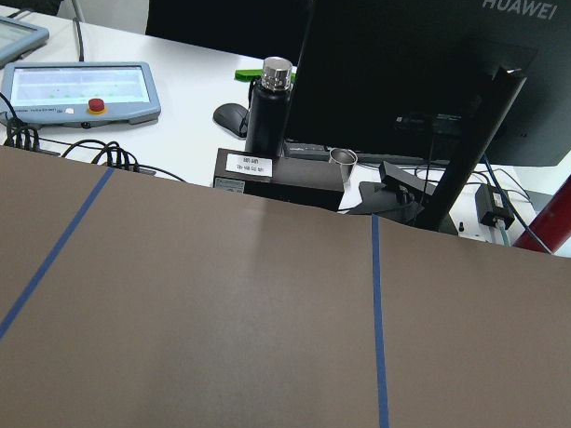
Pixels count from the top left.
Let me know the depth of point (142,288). Point (142,288) sits about 45.7 cm away.
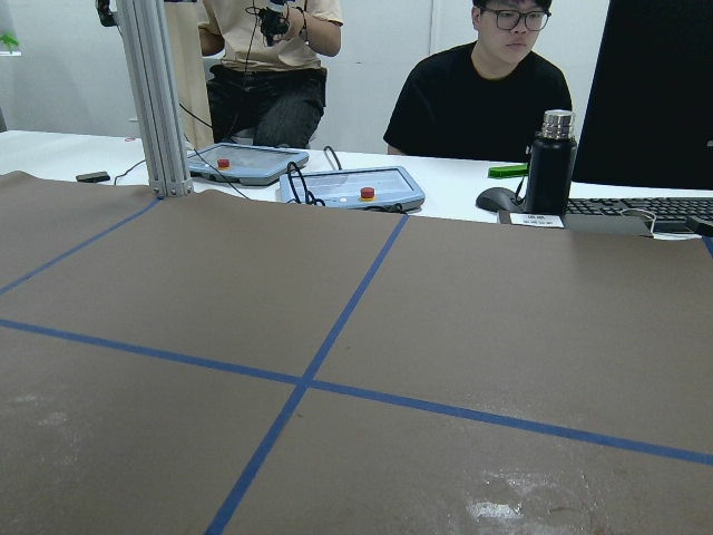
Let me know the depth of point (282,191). Point (282,191) sits about 111.4 cm away.
